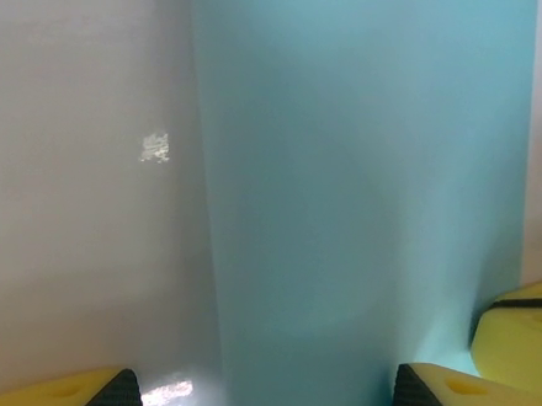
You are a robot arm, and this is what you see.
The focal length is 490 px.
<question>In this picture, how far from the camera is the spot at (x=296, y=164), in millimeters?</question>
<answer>Roughly 86 mm.</answer>
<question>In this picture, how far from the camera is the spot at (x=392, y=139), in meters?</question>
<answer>Roughly 0.097 m.</answer>
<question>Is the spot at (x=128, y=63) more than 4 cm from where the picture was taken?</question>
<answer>Yes.</answer>
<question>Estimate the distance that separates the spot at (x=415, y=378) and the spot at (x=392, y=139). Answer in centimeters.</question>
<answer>Roughly 4.5 cm.</answer>
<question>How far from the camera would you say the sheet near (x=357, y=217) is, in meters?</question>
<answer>Roughly 0.095 m.</answer>
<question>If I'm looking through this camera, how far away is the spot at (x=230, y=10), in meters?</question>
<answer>Roughly 0.079 m.</answer>
